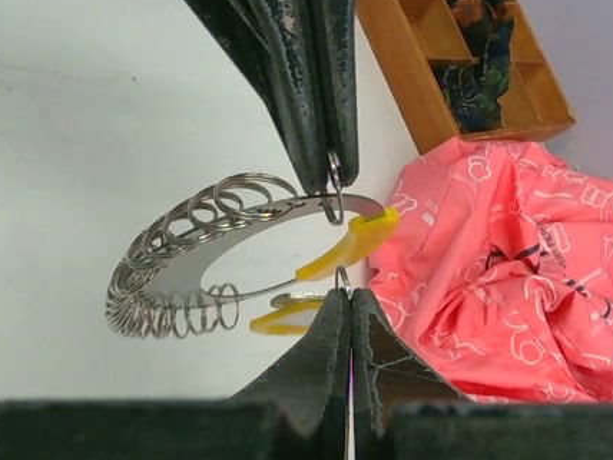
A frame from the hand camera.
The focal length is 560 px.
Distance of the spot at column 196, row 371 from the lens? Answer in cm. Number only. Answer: 34.4
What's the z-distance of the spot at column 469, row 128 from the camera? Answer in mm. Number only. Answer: 524
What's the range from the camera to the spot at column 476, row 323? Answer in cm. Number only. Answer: 42.6
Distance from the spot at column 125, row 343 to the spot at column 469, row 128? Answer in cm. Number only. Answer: 36.3
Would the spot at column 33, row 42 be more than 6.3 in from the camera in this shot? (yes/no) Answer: Yes
